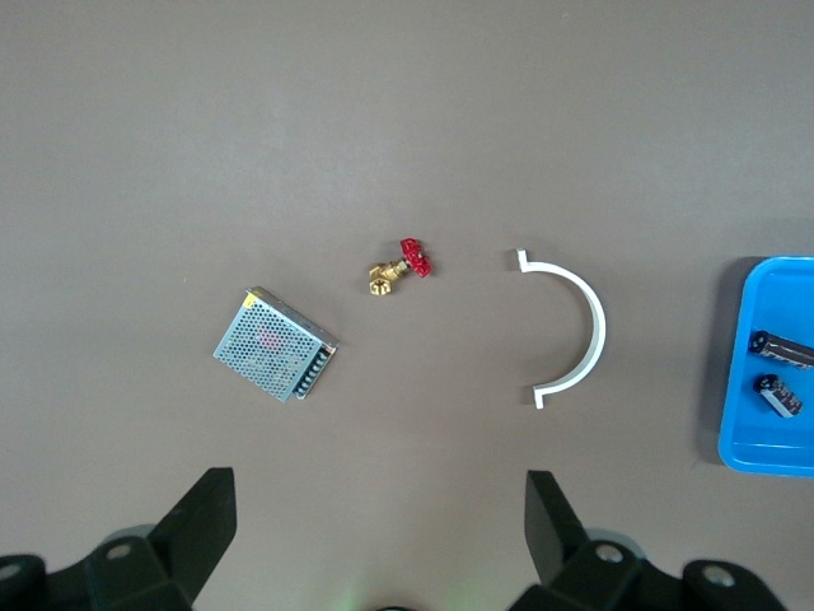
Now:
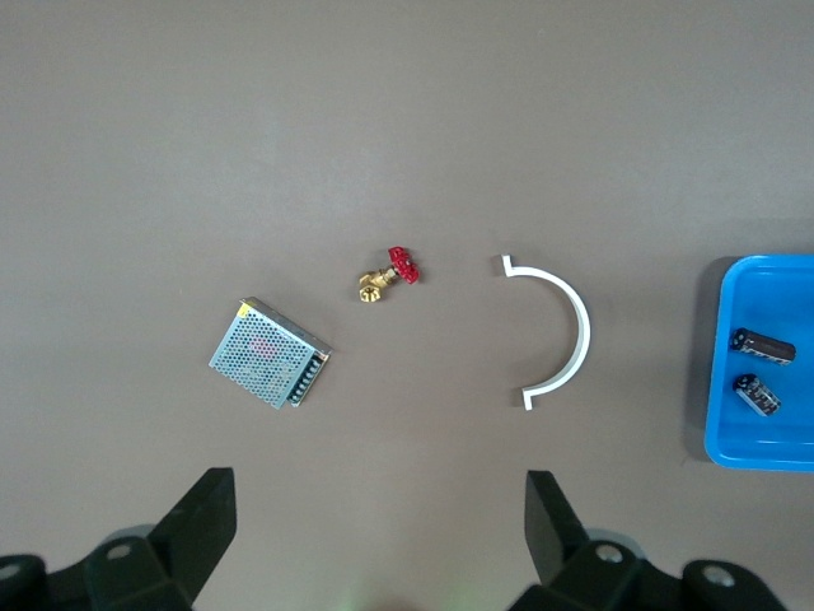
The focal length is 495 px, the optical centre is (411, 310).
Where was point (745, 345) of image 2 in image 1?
[765, 348]
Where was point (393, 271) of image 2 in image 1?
[405, 264]
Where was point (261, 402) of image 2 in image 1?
[266, 395]
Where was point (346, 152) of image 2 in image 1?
[358, 138]
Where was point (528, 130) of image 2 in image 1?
[549, 120]
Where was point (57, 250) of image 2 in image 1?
[57, 233]
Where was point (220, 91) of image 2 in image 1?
[227, 71]
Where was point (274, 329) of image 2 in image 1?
[280, 320]
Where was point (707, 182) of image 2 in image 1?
[734, 179]
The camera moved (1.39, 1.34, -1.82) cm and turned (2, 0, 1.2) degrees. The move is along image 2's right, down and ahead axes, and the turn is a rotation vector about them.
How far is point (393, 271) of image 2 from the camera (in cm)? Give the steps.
In image 1: (405, 264)
Lens distortion: small
Without the rotation = (405, 264) rotated by (-2, 0, -1.2) degrees = (404, 282)
Disparity in x = 404 − 393 = 11 px
Pixels from centre = 404 − 411 = -7 px
Depth = (focal length × move right − pixels from centre × move ahead) ÷ disparity = (495 × 1.39 − (-7) × (-1.82)) ÷ 11 = (688.05 − 12.74) ÷ 11 = 675.31 ÷ 11 = 61.4 cm
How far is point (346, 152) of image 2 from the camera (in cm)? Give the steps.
In image 1: (358, 138)
Lens distortion: small
Without the rotation = (358, 138) rotated by (-2, 0, -1.2) degrees = (355, 158)
Disparity in x = 355 − 346 = 9 px, too small to triangulate
Estimated depth ≈ 61.8 cm
